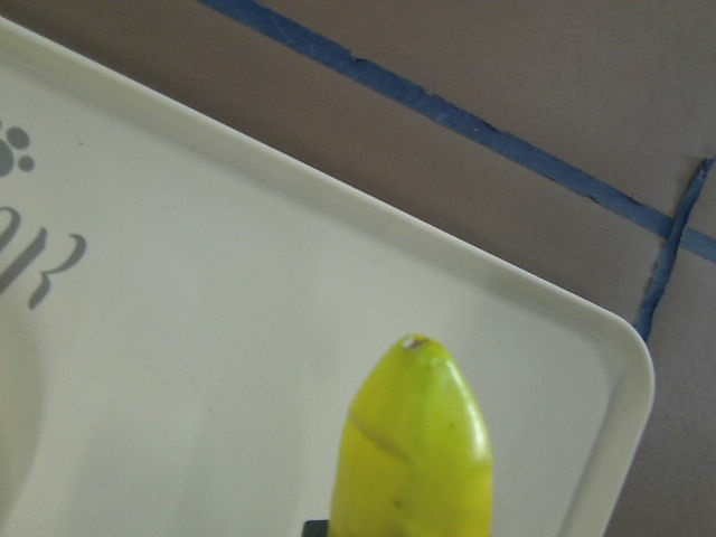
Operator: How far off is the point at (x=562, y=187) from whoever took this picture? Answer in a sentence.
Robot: From where the picture was taken, the point at (x=562, y=187) is about 22.5 cm away.
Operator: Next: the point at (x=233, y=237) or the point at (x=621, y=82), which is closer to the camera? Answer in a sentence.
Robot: Between the point at (x=233, y=237) and the point at (x=621, y=82), the one closer to the camera is the point at (x=233, y=237).
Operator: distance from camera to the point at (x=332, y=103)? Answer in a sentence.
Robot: The distance between the lens and the point at (x=332, y=103) is 20.0 cm.
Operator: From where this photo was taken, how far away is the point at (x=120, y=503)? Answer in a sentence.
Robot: The camera's distance to the point at (x=120, y=503) comes out to 18.5 cm.
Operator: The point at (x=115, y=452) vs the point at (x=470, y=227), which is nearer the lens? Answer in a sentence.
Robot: Of the point at (x=115, y=452) and the point at (x=470, y=227), the camera is closer to the point at (x=115, y=452).
